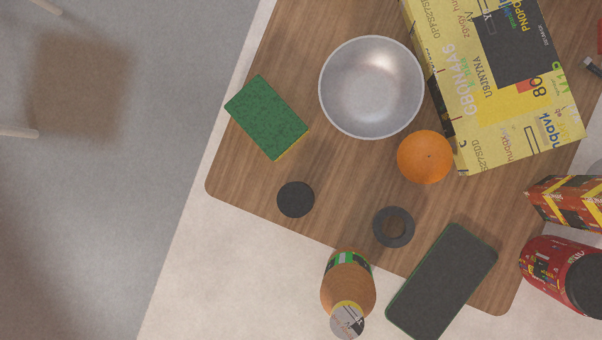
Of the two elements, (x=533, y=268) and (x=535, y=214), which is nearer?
(x=533, y=268)

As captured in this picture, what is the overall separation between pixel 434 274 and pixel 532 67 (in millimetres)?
285

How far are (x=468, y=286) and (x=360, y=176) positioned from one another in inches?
7.88

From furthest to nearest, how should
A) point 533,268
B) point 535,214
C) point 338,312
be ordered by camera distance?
point 535,214 > point 533,268 > point 338,312

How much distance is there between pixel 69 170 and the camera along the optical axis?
4.512ft

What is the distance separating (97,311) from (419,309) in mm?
1097

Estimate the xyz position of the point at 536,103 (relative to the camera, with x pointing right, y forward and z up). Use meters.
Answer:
(0.282, 0.549, 0.079)

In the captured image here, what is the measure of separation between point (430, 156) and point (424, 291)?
7.40 inches

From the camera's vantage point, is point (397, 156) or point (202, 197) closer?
point (397, 156)

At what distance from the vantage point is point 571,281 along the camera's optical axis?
1.515 ft

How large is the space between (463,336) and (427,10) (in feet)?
1.39

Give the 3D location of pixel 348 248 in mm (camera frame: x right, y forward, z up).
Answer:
(64, 610, -104)

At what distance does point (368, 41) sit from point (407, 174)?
0.18 m

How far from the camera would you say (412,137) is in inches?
22.38

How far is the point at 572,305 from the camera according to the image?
476 mm

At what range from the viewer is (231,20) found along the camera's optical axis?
132.6cm

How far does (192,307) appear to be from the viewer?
649 mm

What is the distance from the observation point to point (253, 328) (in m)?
0.64

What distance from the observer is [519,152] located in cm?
55.0

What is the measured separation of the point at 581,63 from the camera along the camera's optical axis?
22.97 inches

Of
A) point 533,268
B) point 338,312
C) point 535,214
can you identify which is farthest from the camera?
point 535,214

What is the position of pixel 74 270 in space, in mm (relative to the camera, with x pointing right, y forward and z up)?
(-677, 1370, -302)
